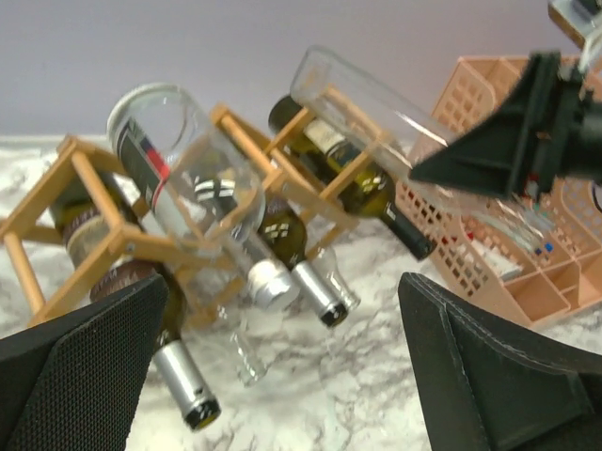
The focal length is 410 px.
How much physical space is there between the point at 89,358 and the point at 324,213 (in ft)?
1.321

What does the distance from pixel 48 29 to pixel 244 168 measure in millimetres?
433

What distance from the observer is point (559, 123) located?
272 millimetres

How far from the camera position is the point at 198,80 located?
674 mm

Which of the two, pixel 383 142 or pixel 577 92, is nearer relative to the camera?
pixel 577 92

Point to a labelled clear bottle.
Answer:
[182,174]

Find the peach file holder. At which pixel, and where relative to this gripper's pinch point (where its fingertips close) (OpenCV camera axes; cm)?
[558,268], offset (40.1, 4.5, 46.9)

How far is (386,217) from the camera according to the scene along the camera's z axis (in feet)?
1.646

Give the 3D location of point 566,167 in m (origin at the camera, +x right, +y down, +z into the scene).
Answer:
(0.189, -0.041, 0.287)

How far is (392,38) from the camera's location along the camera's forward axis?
0.692 meters

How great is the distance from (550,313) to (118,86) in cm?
74.4

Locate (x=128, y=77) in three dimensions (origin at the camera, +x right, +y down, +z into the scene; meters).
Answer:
(-0.273, -0.234, 0.644)

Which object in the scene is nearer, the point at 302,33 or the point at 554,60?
the point at 554,60

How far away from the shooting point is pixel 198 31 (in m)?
0.613

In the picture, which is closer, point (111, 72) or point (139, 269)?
point (139, 269)

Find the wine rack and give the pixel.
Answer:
(100,193)

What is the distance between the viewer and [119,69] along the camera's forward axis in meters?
0.630

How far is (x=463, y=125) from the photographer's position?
574 millimetres

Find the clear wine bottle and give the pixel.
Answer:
[360,99]

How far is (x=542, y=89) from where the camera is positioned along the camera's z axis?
26.4 cm

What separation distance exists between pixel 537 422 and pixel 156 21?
2.179 ft
